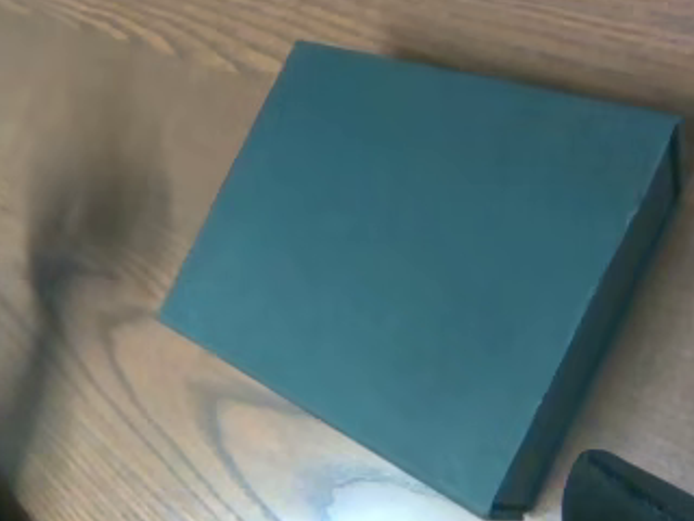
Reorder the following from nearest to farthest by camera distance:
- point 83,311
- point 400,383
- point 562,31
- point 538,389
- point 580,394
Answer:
1. point 538,389
2. point 400,383
3. point 580,394
4. point 562,31
5. point 83,311

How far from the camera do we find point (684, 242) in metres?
0.380

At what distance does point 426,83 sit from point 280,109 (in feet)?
0.270

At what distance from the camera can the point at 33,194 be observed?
0.588 metres

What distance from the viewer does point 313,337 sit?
0.348 m

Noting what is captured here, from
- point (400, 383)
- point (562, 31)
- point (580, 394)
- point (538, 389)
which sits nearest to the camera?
point (538, 389)

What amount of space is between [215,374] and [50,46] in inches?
15.30

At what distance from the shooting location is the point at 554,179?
1.068 ft

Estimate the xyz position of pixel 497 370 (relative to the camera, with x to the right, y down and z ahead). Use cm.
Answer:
(6.1, 4.6, 31.1)

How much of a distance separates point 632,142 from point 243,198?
0.617 ft

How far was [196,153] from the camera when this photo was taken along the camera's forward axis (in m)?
0.523

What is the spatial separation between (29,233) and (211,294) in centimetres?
28.3

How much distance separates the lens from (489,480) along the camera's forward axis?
299 millimetres

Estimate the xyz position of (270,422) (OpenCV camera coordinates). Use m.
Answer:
(-0.049, 0.100, 0.437)

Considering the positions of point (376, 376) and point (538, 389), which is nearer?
point (538, 389)

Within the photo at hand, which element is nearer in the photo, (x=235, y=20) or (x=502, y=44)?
(x=502, y=44)

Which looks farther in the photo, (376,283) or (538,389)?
(376,283)

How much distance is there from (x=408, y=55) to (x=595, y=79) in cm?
11.4

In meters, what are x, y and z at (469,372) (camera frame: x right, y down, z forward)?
(0.050, 0.047, 0.315)

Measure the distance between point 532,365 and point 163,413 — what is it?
264 mm

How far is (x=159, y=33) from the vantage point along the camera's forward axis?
0.579m

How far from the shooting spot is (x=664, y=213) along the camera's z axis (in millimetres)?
367

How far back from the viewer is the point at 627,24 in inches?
16.63
